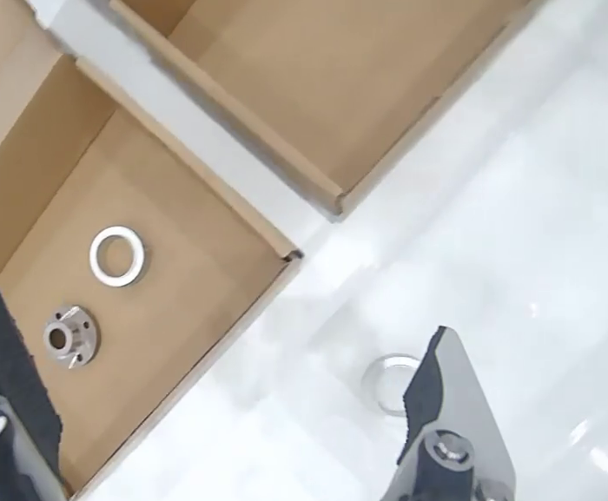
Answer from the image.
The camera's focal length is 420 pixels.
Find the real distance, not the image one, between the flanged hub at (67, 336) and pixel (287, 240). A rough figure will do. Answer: 209mm
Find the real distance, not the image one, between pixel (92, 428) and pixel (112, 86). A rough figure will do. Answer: 279mm
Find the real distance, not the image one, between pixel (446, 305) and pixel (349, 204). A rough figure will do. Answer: 99mm
